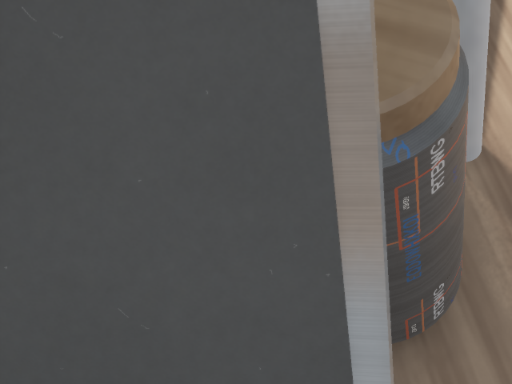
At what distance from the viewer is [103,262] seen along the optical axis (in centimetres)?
18.6

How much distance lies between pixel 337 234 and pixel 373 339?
0.032 meters

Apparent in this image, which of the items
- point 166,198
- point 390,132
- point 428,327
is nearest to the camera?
point 166,198

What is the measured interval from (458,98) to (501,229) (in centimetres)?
11.8

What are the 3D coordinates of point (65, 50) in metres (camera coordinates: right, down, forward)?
(-0.036, -0.027, 0.154)

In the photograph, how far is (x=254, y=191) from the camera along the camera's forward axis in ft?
0.544

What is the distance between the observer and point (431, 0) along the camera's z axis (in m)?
0.214

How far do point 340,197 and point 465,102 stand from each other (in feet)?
0.237

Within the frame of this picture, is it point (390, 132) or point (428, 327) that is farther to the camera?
point (428, 327)

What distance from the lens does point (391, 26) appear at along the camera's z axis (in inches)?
8.30

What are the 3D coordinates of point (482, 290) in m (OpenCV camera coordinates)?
(0.085, 0.037, 0.306)

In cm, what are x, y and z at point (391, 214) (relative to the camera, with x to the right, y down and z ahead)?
(3.8, 0.6, 22.8)

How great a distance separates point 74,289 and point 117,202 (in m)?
0.031

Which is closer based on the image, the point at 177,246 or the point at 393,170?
the point at 177,246

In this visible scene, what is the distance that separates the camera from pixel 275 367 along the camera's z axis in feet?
0.646

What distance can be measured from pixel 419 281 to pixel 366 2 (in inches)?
5.67

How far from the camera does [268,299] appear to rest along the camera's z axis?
183mm

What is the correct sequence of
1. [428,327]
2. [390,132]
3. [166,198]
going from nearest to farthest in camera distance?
[166,198] → [390,132] → [428,327]

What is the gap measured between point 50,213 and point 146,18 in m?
0.055

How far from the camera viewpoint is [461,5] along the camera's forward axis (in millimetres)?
273

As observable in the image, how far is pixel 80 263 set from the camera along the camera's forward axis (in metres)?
0.188

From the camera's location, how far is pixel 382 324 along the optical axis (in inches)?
7.18

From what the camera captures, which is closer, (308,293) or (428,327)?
(308,293)
